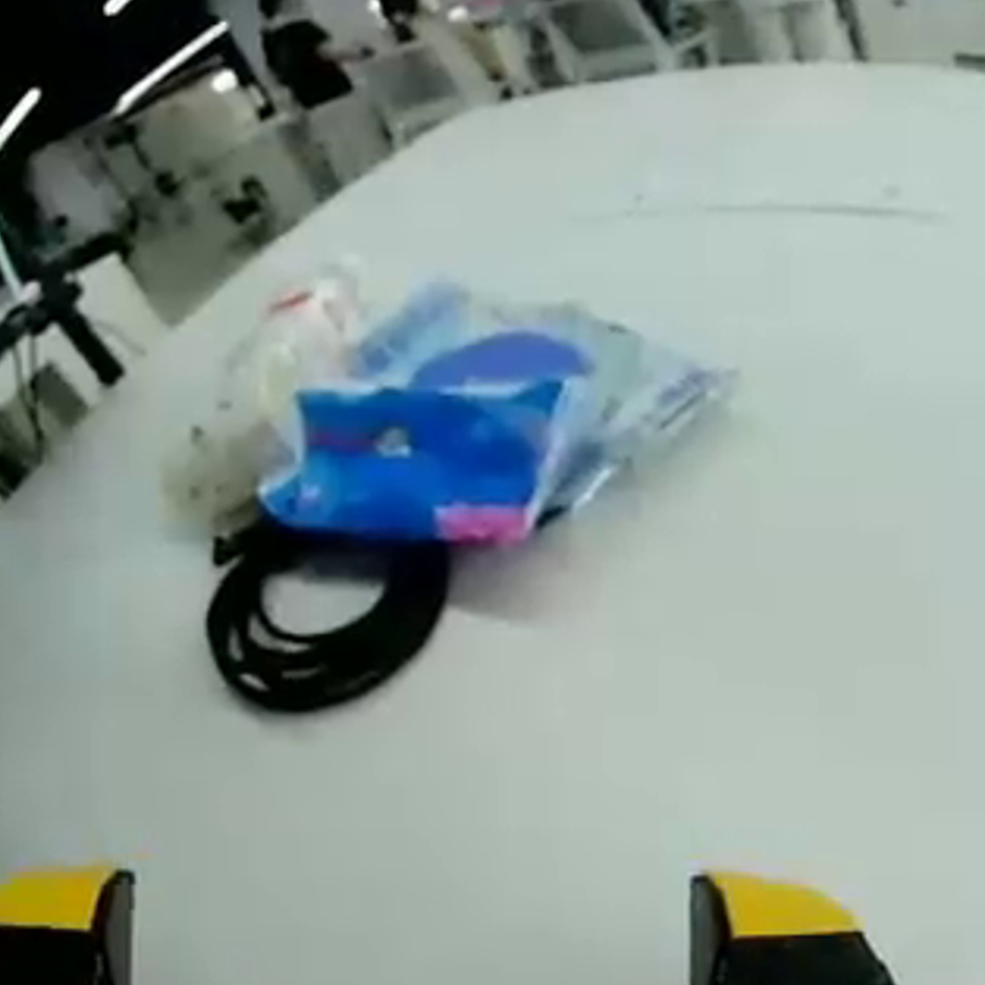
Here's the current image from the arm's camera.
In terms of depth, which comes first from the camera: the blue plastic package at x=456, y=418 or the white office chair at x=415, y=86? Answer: The blue plastic package
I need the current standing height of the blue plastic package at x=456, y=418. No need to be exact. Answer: About 5 cm
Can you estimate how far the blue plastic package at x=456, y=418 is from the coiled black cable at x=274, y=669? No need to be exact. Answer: About 12 cm
